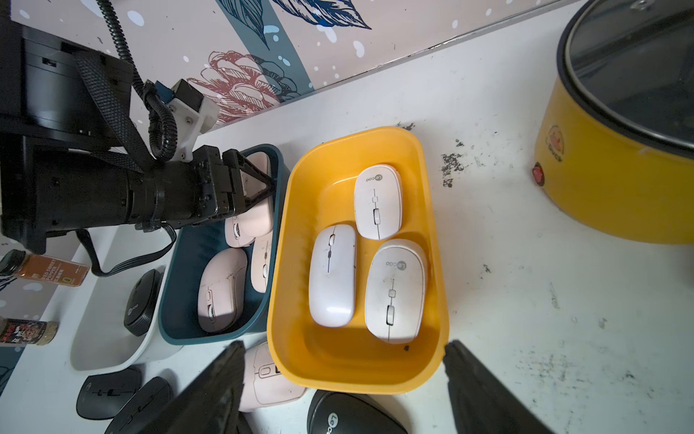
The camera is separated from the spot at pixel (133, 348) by 14.5in.
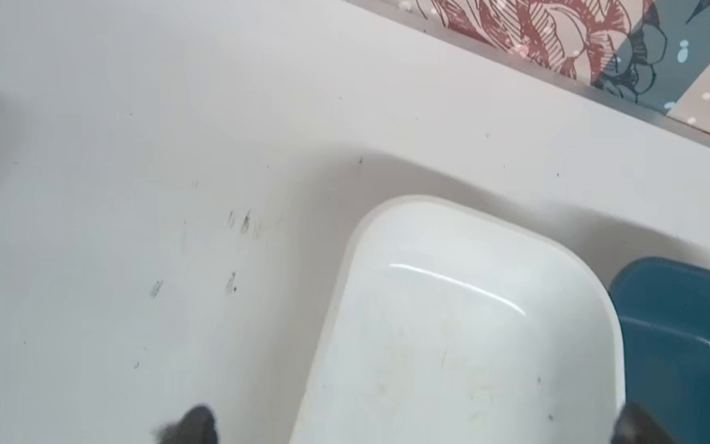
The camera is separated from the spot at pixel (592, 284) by 12.4in.
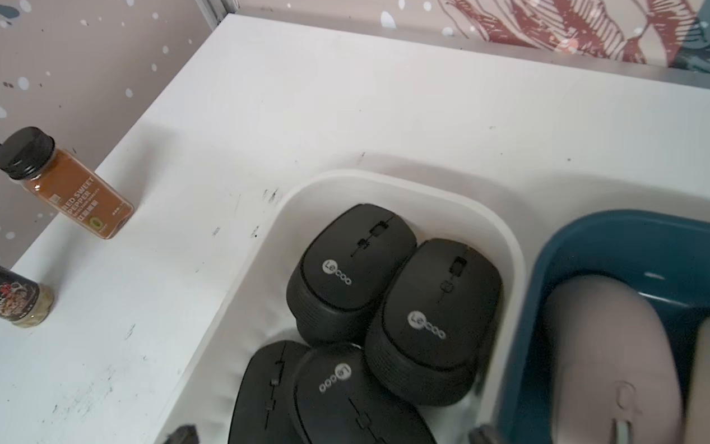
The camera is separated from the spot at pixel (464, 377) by 7.8in.
